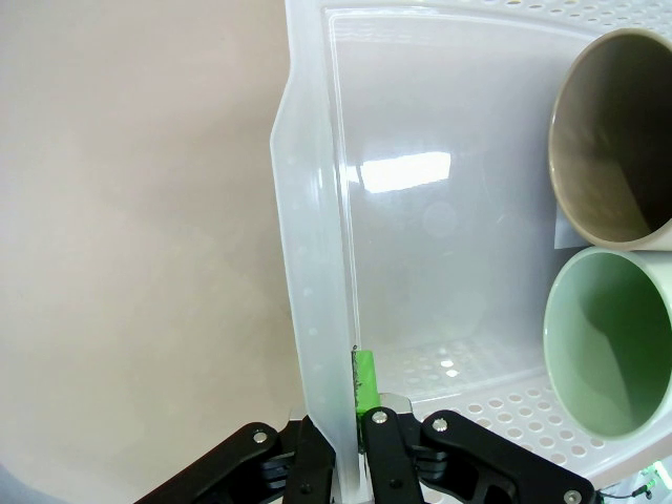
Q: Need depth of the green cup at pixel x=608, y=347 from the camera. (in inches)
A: It's about 6.7 inches away.
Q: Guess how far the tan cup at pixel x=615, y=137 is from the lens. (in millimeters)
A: About 153 millimeters.
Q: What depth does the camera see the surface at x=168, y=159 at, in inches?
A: It's about 6.8 inches away.
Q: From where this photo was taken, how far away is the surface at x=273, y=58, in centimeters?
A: I'd estimate 15.8 centimeters.
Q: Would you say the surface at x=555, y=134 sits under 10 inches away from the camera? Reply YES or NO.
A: YES
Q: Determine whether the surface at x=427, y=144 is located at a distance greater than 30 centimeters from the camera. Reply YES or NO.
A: NO
